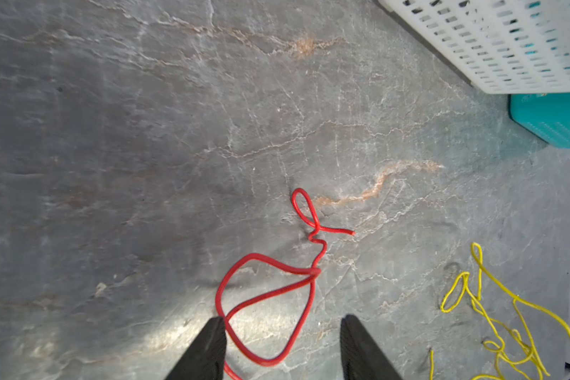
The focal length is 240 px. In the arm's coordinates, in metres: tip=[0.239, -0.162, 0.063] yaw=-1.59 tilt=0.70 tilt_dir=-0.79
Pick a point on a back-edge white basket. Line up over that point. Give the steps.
Back-edge white basket: at (528, 39)
Spot straight below the gripper: (230, 290)
Error right in the picture ≈ 0.188 m
Error up in the picture ≈ 0.154 m
Picture right, in the arm's axes = (cos(yaw), sin(yaw)) = (cos(-1.59), sin(-1.59)) = (-0.019, -1.000)
Picture up, in the arm's axes = (-sin(yaw), cos(yaw)) = (1.000, -0.019)
Move = error right · picture right + error up · picture up = 0.188 · (-0.019, -1.000) + 0.154 · (1.000, -0.019) = (0.150, -0.191) m
Target = tip + move = (0.239, -0.162) + (0.150, -0.191) = (0.389, -0.353) m
Length of the move = √(0.150² + (-0.191)²) = 0.243 m
Lined up to begin with (within 0.02 m)? 0.243 ≥ 0.02, so no
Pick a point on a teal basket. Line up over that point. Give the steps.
Teal basket: at (542, 113)
Spot straight below the gripper: (230, 290)
Error right in the picture ≈ 0.372 m
Error up in the picture ≈ 0.145 m
Picture right, in the arm's axes = (cos(yaw), sin(yaw)) = (cos(-1.59), sin(-1.59)) = (-0.019, -1.000)
Picture up, in the arm's axes = (-sin(yaw), cos(yaw)) = (1.000, -0.019)
Move = error right · picture right + error up · picture up = 0.372 · (-0.019, -1.000) + 0.145 · (1.000, -0.019) = (0.138, -0.375) m
Target = tip + move = (0.239, -0.162) + (0.138, -0.375) = (0.377, -0.537) m
Length of the move = √(0.138² + (-0.375)²) = 0.400 m
Lined up to begin with (within 0.02 m)? 0.400 ≥ 0.02, so no
